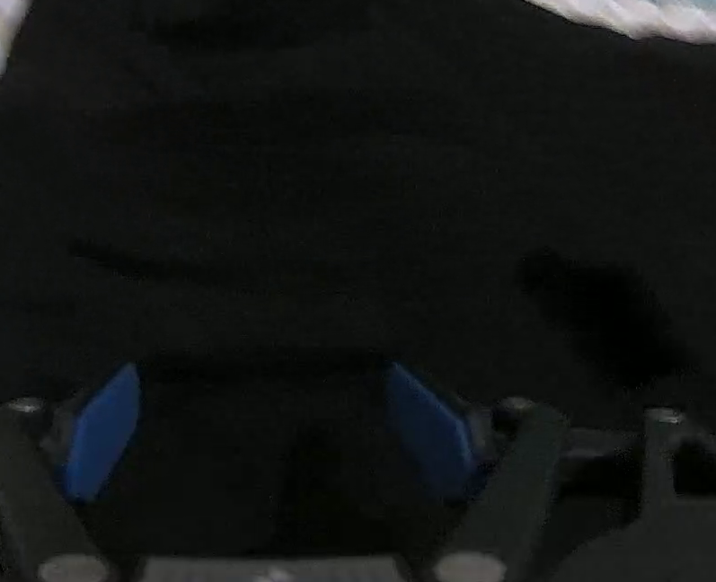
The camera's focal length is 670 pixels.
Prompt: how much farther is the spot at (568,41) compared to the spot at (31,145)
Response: 4.5 inches

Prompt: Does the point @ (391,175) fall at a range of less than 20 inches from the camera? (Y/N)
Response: Y

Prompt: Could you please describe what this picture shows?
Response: A gripper with two blue finger pads is held open over a large black surface that looks like cloth, with a bit of a white, rope-like edge visible at the top right.

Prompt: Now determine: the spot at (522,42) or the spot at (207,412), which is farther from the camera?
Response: the spot at (522,42)

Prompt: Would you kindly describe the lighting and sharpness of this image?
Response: Dim and rather blurry

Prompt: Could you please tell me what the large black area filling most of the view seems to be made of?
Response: Fabric, it appears

